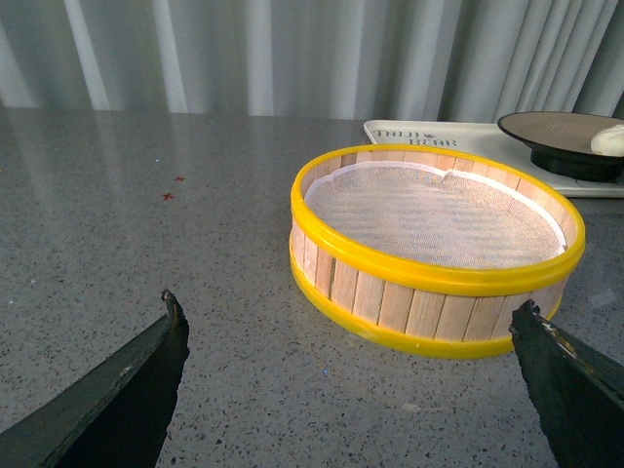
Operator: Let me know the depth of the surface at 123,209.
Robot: 15.5 inches
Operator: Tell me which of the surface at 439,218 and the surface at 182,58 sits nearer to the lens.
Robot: the surface at 439,218
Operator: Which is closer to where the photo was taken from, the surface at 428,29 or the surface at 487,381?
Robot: the surface at 487,381
